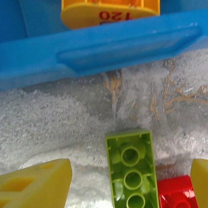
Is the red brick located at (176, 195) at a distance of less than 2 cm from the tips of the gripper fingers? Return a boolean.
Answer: False
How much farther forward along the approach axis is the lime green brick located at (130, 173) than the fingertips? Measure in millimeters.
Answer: Around 17 mm forward.
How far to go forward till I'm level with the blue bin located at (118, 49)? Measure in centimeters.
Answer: That'd be 1.8 cm.
